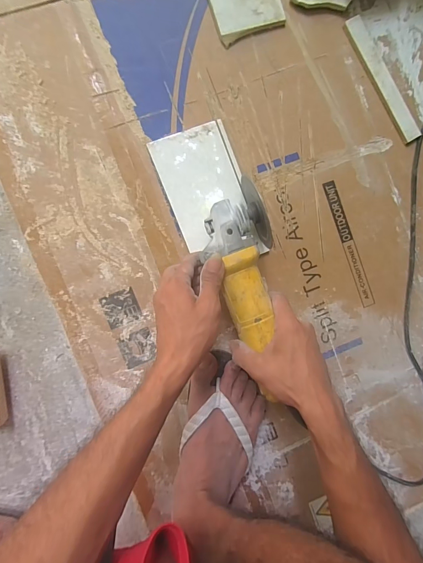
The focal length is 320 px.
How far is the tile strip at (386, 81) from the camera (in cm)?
49.3
